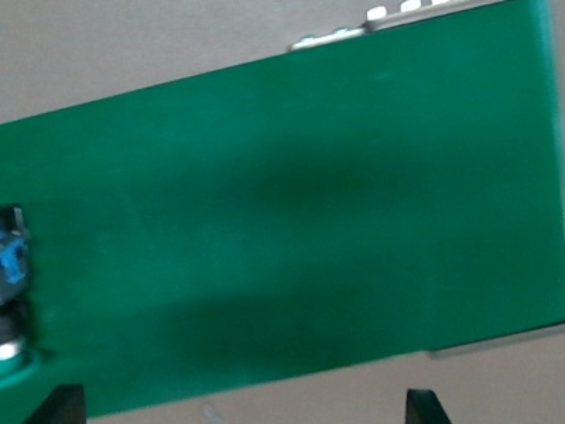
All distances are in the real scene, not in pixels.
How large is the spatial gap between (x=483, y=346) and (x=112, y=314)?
179 mm

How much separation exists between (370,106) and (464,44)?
0.047 metres

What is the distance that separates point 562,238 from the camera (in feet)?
0.833

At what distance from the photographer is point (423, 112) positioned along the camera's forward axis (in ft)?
0.778

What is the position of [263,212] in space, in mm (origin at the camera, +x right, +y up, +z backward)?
(-9, 0, -248)

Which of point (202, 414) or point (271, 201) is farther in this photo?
point (202, 414)

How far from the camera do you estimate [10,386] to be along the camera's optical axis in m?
0.269

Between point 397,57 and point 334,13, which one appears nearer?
point 397,57

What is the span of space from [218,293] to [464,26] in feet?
0.527

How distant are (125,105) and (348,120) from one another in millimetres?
97

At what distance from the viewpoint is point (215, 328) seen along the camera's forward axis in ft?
0.855

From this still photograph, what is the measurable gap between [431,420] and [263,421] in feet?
0.809

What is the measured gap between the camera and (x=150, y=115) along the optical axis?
23.7cm

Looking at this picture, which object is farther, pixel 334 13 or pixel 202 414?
pixel 202 414

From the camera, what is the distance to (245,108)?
0.775 ft

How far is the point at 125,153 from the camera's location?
242mm

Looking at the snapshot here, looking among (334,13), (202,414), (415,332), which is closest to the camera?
(415,332)

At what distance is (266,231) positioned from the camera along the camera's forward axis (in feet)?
0.819

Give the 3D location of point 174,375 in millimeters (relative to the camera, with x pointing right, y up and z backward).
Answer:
(-52, -79, -266)

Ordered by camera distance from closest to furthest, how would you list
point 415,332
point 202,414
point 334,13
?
point 415,332 < point 334,13 < point 202,414

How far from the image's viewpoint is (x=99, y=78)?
303mm

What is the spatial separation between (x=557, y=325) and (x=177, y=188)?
0.630 ft

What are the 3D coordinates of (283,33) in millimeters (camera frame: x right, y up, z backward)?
(0, 97, -294)
